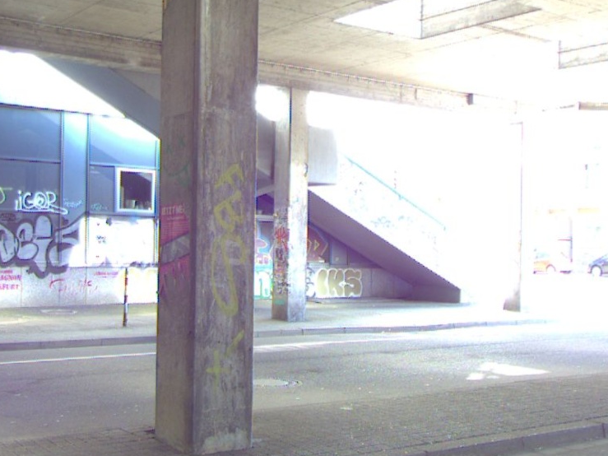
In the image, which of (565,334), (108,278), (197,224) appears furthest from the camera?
(108,278)

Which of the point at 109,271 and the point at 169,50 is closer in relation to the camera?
the point at 169,50

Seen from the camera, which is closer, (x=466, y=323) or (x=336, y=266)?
(x=466, y=323)

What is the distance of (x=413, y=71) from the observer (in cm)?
1736

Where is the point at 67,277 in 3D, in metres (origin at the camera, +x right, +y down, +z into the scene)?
(-5.09, 1.03, 16.96)

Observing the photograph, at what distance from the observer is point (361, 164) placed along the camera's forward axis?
19.8 meters

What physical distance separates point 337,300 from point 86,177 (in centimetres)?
639

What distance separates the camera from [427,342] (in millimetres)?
12711

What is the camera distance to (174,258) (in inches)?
207

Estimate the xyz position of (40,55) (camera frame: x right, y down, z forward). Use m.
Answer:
(-5.02, -3.17, 14.98)

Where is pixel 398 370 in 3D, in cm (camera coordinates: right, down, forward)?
(106, 159, 957)

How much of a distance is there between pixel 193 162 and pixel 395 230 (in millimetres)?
15549

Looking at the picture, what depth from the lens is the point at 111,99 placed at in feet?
51.8

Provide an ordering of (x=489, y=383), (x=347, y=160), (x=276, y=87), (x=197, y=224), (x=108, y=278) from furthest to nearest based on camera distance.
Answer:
(x=347, y=160)
(x=108, y=278)
(x=276, y=87)
(x=489, y=383)
(x=197, y=224)

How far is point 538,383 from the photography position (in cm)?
822

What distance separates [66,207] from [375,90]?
7032mm

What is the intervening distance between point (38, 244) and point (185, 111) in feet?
40.4

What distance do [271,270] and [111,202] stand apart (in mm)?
4069

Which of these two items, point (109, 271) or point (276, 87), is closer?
point (276, 87)

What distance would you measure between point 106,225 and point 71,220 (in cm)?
83

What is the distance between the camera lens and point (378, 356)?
10.7 m

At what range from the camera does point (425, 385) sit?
7924 mm

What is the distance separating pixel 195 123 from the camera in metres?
5.16
